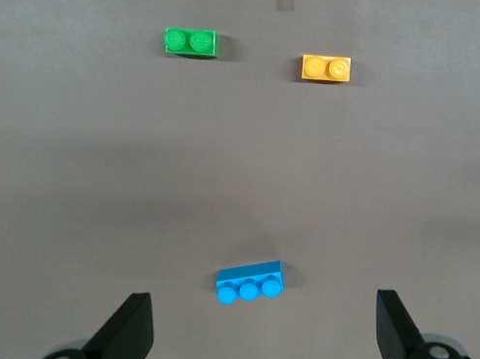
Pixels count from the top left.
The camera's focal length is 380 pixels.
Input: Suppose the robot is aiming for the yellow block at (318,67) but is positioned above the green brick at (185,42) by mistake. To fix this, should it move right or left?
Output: Right
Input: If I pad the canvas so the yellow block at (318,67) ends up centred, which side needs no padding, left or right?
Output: Left
